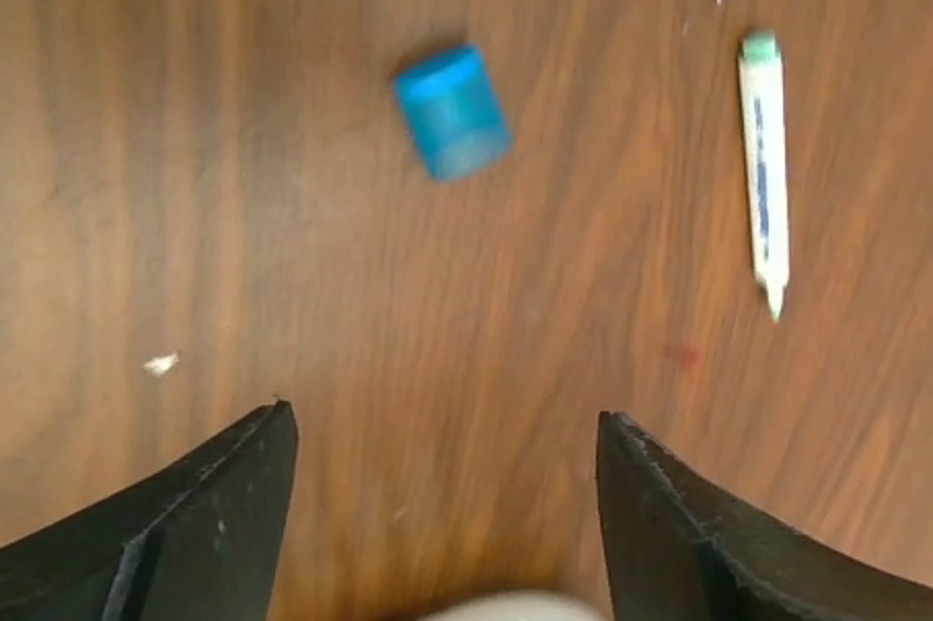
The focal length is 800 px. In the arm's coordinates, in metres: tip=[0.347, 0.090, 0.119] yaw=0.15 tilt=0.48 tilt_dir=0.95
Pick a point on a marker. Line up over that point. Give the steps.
Marker: pixel (763, 60)
Spot straight below the gripper: (328, 215)
Offset right in the picture: about 0.141 m
Offset up in the picture: about 0.037 m
Picture right, in the arm's axes = (cos(yaw), sin(yaw)) = (cos(0.15), sin(0.15)) = (0.989, 0.149)
Picture up, in the arm's axes = (-sin(yaw), cos(yaw)) = (-0.149, 0.989)
Move = offset right * picture right + offset up * picture up = 0.141 * (0.989, 0.149) + 0.037 * (-0.149, 0.989) = (0.134, 0.058) m
New position = tip + move = (0.347, 0.090) + (0.134, 0.058) = (0.481, 0.148) m
Distance to move = sqrt(0.134^2 + 0.058^2) = 0.146 m
Lined up to begin with (within 0.02 m)? 0.146 >= 0.02, so no
